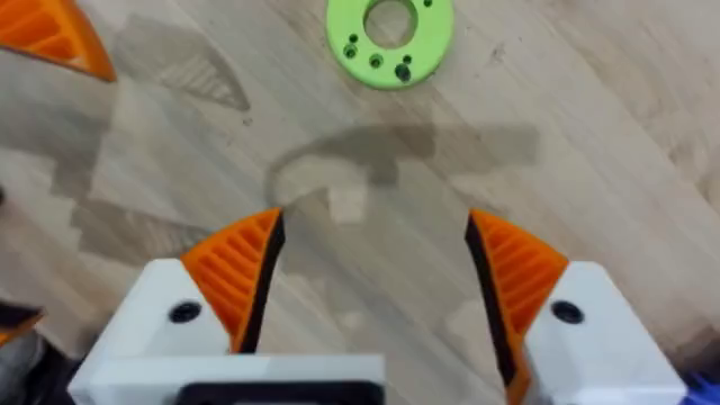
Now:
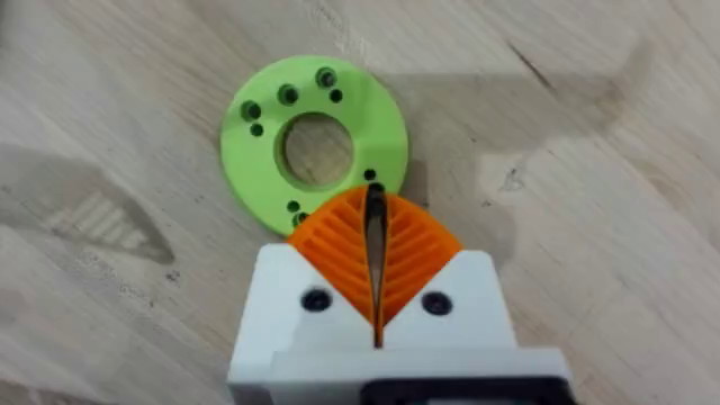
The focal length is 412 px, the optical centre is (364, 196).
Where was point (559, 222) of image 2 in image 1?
[525, 91]
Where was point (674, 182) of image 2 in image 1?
[604, 65]
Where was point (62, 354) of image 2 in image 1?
[160, 180]
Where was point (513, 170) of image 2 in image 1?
[495, 51]
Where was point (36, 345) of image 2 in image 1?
[141, 172]
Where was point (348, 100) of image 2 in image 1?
out of view
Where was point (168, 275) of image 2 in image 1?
[244, 120]
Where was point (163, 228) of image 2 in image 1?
[243, 85]
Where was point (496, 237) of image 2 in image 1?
[481, 100]
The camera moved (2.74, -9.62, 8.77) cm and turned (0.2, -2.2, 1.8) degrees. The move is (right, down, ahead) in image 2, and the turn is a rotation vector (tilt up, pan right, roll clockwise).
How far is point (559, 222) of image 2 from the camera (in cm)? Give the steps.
In image 1: (525, 91)
Lens distortion: small
With the camera's turn undone = (525, 91) rotated by (-0.2, 2.2, -1.8) degrees = (540, 86)
Parallax in y = 86 - 222 = -136 px
Pixels from centre = 86 - 196 = -110 px
Depth = (focal length * move down - pixels from centre * move ahead) / parallax = (412 * (-9.62) - (-110) * 8.77) / (-136) = (-3963.44 - (-964.7)) / (-136) = -2998.74 / (-136) = 22.0 cm
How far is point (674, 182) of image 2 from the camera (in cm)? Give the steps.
In image 1: (604, 65)
Lens distortion: small
With the camera's turn undone = (604, 65) rotated by (-0.2, 2.2, -1.8) degrees = (621, 56)
Parallax in y = 56 - 182 = -126 px
Pixels from centre = 56 - 196 = -140 px
Depth = (focal length * move down - pixels from centre * move ahead) / parallax = (412 * (-9.62) - (-140) * 8.77) / (-126) = (-3963.44 - (-1227.8)) / (-126) = -2735.64 / (-126) = 21.7 cm
